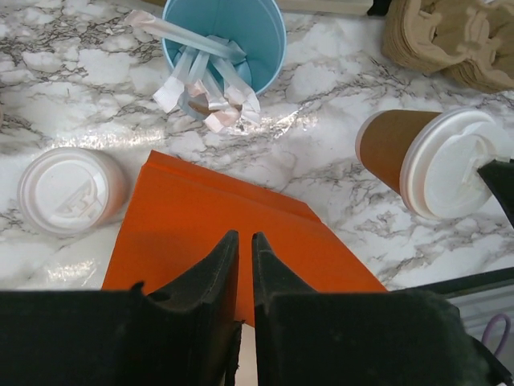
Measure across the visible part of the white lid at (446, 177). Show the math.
Actual size ≈ 8.6 cm
Edges: (426, 217), (480, 112)
Size in the image = √((480 - 426)² + (217 - 112)²) = 118 px
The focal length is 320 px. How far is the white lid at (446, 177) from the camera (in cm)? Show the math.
Distance from the camera = focal length × actual size / size in the image = 320 × 8.6 / 118 = 23.3 cm
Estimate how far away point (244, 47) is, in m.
0.374
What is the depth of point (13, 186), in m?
0.370
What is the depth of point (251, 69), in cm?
39.2
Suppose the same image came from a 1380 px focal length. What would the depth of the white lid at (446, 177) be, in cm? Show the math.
Distance from the camera = focal length × actual size / size in the image = 1380 × 8.6 / 118 = 100.6 cm
